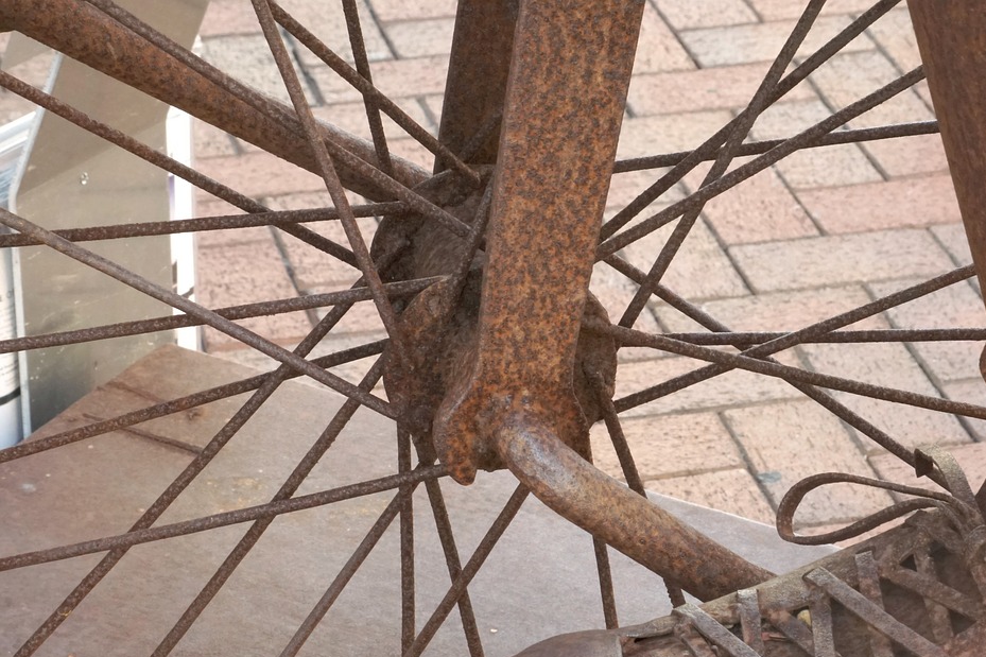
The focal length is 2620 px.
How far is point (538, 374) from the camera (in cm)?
105.4
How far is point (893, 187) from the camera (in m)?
2.077
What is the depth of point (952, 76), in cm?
97.2
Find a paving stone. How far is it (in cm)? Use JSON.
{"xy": [841, 260], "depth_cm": 195.8}
